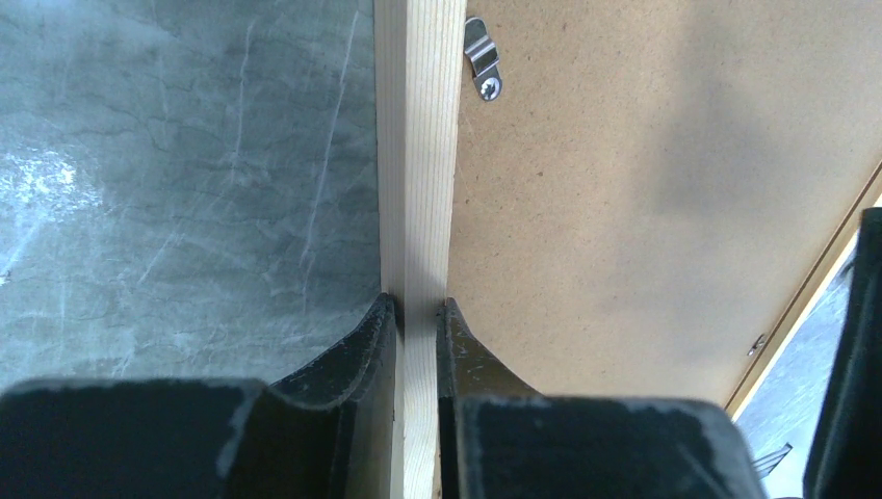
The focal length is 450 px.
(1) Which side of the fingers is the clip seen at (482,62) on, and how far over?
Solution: Right: 1.7 cm.
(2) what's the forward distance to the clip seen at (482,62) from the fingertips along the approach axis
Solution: 3.3 cm.
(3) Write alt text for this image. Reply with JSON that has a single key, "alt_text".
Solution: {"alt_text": "Close-up of dark gripper fingers at a light wooden bar, with a brown board on the right and a streaked grey surface on the left"}
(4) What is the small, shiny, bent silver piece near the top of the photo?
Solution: A metal clip held by a screw
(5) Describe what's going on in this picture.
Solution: Two dark gripper fingers are closed on or around a pale wooden bar that runs up the middle of the view. To the right of the bar is a flat brown board with small metal fittings, and it looks like the back of a frame. To the left is a shiny blue-grey surface with pale streaks and fine dark lines.
